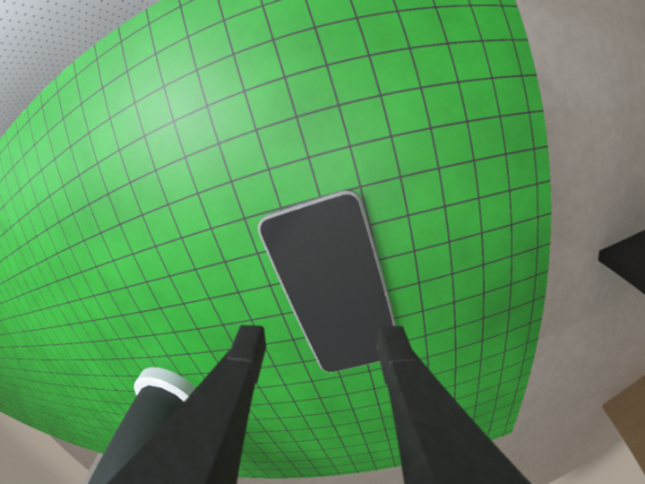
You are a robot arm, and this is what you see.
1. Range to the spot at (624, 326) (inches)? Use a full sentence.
From where the picture was taken, the spot at (624, 326) is about 46.3 in away.
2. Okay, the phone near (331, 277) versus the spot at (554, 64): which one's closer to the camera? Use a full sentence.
Checking the phone near (331, 277) against the spot at (554, 64), the one with less depth is the phone near (331, 277).
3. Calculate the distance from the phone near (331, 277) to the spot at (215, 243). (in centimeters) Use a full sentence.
The phone near (331, 277) and the spot at (215, 243) are 9.3 cm apart.
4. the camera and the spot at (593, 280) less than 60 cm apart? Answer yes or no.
no
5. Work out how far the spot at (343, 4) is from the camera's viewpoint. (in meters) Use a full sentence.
The spot at (343, 4) has a depth from the camera of 0.154 m.
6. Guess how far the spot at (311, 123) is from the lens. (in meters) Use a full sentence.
The range from the camera to the spot at (311, 123) is 0.187 m.
